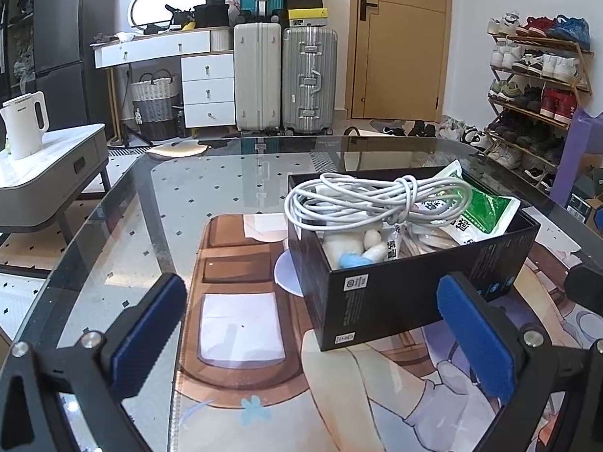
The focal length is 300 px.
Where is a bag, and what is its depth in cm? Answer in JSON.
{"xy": [308, 48], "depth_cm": 171.8}
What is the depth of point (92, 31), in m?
1.46
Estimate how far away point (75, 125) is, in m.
1.60
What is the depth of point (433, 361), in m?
0.17
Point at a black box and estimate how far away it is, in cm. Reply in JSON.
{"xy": [362, 304], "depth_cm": 16.1}
